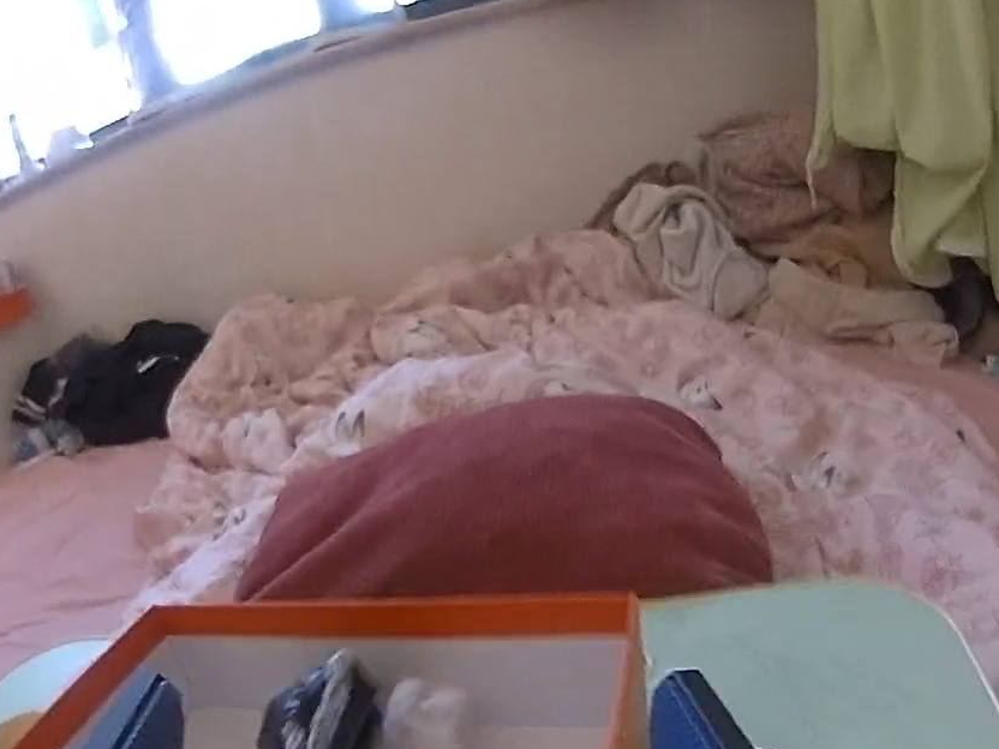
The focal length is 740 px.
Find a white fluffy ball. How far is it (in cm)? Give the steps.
Pixel: (425, 741)
Edge pixels: (379, 732), (467, 748)
Apparent span = sqrt((467 - 379)^2 + (748 - 732)^2) = 89 px
True span: about 3.7 cm
Depth = focal length * true span / apparent span = 740 * 3.7 / 89 = 30.8 cm
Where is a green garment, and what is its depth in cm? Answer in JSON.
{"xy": [921, 30], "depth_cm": 60.3}
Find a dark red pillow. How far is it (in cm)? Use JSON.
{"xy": [513, 510], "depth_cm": 42.8}
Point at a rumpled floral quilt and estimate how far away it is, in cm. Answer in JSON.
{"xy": [657, 378], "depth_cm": 81.0}
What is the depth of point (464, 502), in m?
0.441
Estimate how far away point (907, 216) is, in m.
0.762
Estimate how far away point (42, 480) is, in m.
1.300
